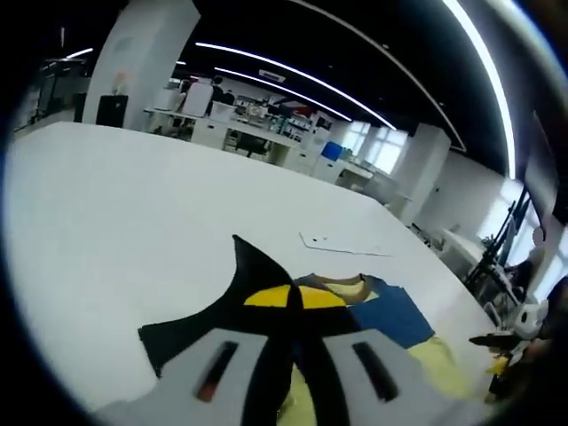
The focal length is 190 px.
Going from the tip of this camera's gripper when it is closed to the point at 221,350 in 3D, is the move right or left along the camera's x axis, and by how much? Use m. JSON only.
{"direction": "left", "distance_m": 0.024}

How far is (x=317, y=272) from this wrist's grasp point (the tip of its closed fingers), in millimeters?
220

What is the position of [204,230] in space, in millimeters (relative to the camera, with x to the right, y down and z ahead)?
(-157, 40, 309)

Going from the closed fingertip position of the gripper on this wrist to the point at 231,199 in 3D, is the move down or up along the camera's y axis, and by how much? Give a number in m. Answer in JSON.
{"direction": "up", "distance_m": 0.072}

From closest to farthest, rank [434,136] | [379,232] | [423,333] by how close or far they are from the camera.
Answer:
[423,333], [379,232], [434,136]

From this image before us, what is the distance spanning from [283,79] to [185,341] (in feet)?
21.929

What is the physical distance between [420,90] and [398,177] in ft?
7.545

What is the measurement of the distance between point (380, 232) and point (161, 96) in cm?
248.2

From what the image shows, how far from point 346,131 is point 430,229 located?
14.654 feet

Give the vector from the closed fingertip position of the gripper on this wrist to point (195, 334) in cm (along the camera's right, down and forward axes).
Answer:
(-10.1, 8.5, 2.3)

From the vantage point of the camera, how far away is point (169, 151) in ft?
1.896

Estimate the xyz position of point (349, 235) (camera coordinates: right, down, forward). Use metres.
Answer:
(0.166, 0.080, 0.525)

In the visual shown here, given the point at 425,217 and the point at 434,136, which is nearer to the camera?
the point at 434,136

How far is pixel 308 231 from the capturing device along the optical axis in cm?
45.5

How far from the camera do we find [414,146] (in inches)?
153.74

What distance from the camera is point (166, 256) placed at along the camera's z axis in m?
0.221

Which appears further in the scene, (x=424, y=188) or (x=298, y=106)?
(x=298, y=106)

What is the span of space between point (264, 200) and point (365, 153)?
254.78 inches

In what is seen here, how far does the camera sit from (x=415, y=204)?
3.898 m

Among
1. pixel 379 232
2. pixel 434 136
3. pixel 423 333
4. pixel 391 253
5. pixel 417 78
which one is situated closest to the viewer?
pixel 423 333

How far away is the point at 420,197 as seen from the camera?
3.850m

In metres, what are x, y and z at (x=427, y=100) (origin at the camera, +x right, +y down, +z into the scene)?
(2.922, -2.318, 2.747)

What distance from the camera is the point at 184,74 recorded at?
12.139 ft

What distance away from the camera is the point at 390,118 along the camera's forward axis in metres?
4.874

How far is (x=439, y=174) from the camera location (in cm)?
408.0

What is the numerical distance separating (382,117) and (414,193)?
9.114 feet

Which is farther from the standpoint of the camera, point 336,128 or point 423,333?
point 336,128
